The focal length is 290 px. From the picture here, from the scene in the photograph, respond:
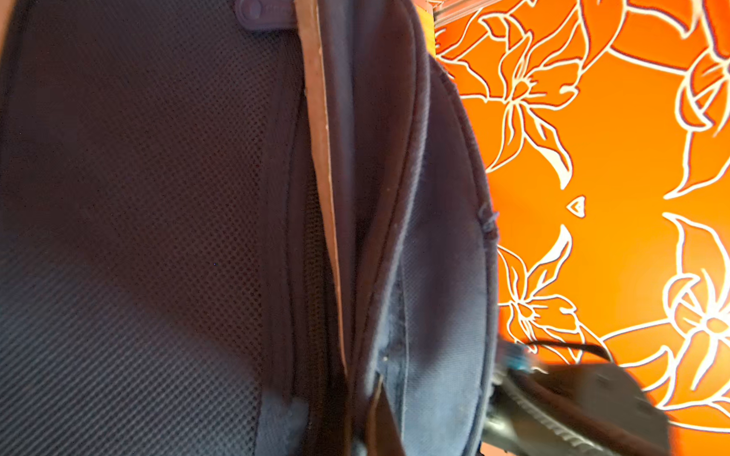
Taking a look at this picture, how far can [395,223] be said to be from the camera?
85 mm

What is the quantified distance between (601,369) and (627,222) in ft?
1.828

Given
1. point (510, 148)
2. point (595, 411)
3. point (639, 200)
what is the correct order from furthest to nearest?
point (510, 148)
point (639, 200)
point (595, 411)

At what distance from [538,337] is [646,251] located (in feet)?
0.935

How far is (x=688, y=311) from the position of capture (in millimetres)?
552

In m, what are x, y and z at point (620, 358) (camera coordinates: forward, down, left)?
(0.632, 0.261, -0.543)

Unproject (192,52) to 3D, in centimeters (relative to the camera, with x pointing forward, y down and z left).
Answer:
(9.2, -5.4, 5.7)

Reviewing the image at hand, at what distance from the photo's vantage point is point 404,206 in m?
0.086

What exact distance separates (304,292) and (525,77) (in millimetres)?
715

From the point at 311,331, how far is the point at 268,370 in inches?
0.73

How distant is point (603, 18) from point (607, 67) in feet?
0.269

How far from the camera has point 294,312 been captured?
10.2 cm

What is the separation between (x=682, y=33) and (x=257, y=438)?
2.536ft

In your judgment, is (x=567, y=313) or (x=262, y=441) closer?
(x=262, y=441)

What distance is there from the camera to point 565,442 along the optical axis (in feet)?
0.546

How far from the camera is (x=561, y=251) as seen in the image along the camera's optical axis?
2.146ft

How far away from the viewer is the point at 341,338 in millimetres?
87

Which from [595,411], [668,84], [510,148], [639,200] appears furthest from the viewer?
[510,148]

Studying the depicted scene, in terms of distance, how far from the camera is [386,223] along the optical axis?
0.086 metres

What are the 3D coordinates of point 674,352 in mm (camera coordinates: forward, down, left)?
(576, 226, -598)

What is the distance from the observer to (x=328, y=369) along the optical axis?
10.0cm

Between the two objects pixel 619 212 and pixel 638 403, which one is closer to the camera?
pixel 638 403

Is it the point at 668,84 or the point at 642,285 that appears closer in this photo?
the point at 668,84
